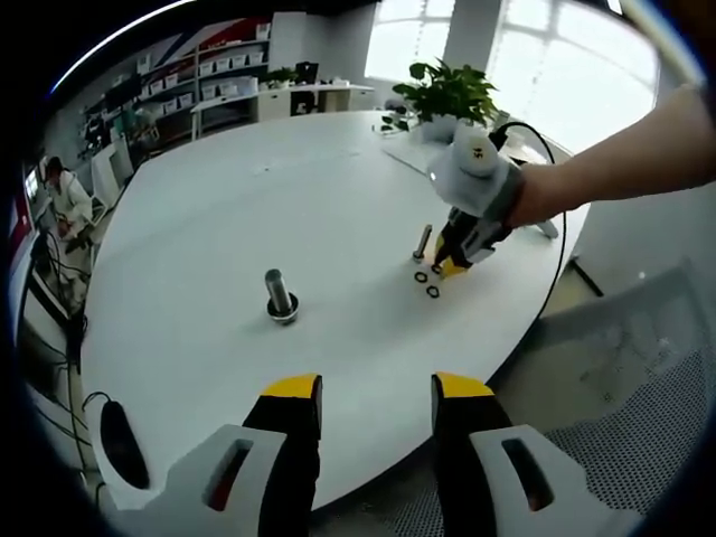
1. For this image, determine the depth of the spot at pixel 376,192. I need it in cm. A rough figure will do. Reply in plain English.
In camera coordinates, the spot at pixel 376,192 has a depth of 47 centimetres.
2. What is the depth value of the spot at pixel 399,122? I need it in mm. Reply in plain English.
Relative to the camera, the spot at pixel 399,122 sits at a depth of 715 millimetres.
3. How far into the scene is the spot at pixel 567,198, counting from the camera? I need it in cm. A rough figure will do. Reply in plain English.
The spot at pixel 567,198 lies at roughly 17 centimetres from the camera.
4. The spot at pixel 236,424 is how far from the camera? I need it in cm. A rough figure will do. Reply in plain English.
The spot at pixel 236,424 appears at a camera distance of 17 centimetres.
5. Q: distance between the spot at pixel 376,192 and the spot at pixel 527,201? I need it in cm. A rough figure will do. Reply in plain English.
From the spot at pixel 376,192 to the spot at pixel 527,201 it is 32 centimetres.
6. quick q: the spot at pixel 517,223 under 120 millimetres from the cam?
no
